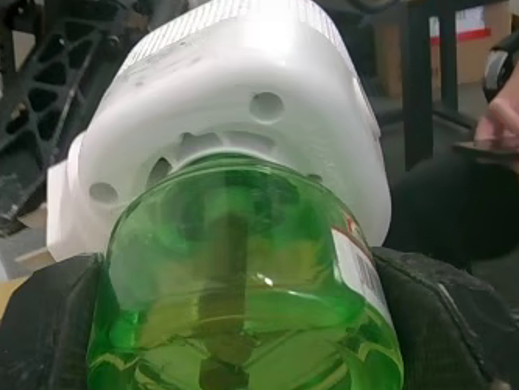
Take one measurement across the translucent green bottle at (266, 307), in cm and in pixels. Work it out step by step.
Physical size ≈ 3.9 cm
Edge pixels: (89, 364), (374, 274)
Apparent size = √((374 − 89)² + (364 − 274)²) = 299 px
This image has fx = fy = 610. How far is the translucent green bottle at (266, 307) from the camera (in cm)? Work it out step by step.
Depth = focal length × physical size ÷ apparent size = 610 × 3.9 ÷ 299 = 8.0 cm
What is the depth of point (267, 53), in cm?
9.5
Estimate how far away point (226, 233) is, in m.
0.083
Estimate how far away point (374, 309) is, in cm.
7.5
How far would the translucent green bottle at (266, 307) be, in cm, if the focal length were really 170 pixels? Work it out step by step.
Depth = focal length × physical size ÷ apparent size = 170 × 3.9 ÷ 299 = 2.2 cm
